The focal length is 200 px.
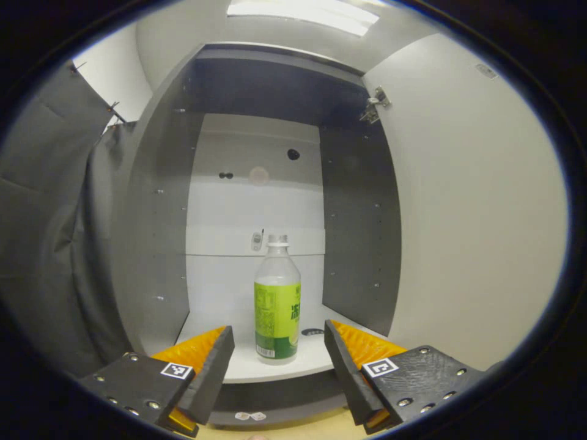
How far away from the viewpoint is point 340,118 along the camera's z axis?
457 mm

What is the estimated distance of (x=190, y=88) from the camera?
0.25 m

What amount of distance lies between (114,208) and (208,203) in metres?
0.33

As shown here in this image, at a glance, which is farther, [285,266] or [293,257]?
[293,257]

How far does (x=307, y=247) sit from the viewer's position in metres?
0.53

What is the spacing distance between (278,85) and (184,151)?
0.27 metres

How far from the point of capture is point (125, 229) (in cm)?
12.9

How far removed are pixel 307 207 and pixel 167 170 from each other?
37.7cm

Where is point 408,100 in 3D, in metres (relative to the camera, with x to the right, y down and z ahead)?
(0.204, -0.229, 0.230)

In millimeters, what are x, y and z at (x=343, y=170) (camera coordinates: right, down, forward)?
(126, -138, 462)

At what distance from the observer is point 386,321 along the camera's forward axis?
28.0 cm

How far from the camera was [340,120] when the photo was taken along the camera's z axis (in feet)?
1.50

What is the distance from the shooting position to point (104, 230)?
544 millimetres

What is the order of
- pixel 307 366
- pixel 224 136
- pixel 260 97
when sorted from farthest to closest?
pixel 224 136 → pixel 260 97 → pixel 307 366

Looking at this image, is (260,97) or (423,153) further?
(260,97)

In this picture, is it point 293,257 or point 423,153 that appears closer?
point 423,153

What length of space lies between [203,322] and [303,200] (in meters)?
0.44

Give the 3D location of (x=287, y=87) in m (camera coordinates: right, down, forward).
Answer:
(-0.003, -0.353, 0.359)

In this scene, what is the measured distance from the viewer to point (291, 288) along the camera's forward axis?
23.6cm

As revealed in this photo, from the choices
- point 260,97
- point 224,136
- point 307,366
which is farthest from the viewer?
point 224,136

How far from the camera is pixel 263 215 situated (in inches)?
19.26

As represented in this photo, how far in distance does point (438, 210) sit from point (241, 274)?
438mm

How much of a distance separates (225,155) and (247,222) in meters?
0.21
